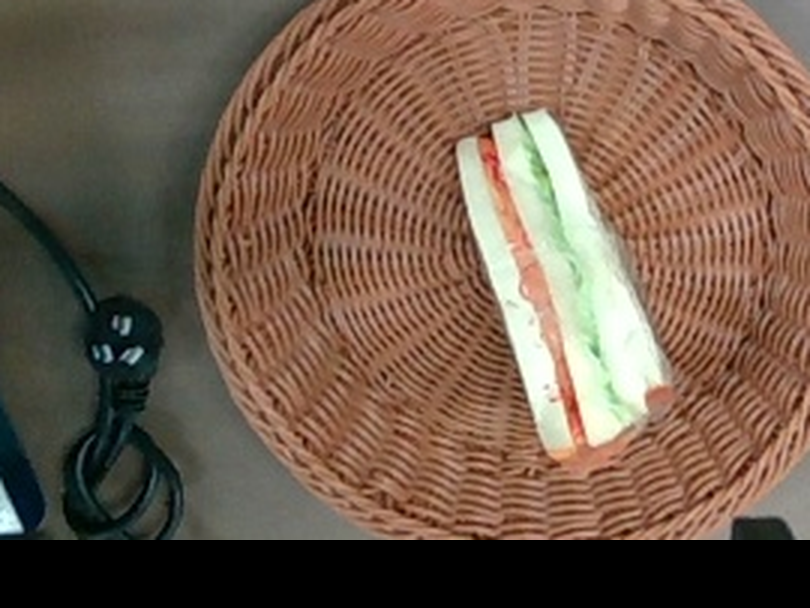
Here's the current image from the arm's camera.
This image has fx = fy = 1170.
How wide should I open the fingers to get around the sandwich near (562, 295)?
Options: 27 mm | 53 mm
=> 53 mm
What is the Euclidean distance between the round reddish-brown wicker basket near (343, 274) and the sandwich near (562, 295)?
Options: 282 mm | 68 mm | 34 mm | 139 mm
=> 139 mm
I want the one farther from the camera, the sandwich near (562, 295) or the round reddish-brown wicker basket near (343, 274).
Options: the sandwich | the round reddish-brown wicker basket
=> the round reddish-brown wicker basket
